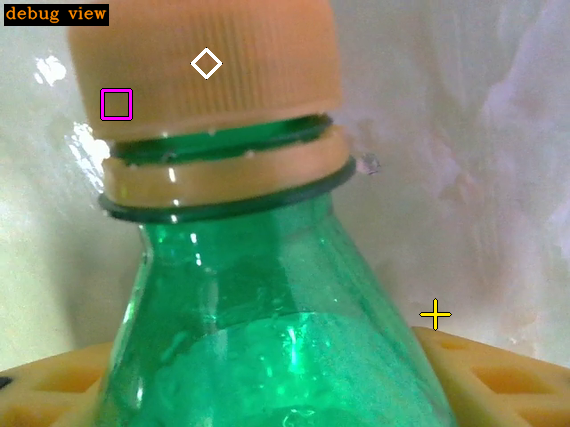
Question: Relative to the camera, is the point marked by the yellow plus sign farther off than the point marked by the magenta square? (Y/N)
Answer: Y.

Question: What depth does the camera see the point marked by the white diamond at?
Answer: Relative to the camera, the point marked by the white diamond sits at a depth of 5.6 cm.

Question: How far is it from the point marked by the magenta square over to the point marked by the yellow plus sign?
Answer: The straight-line distance between the point marked by the magenta square and the point marked by the yellow plus sign is 9.2 cm.

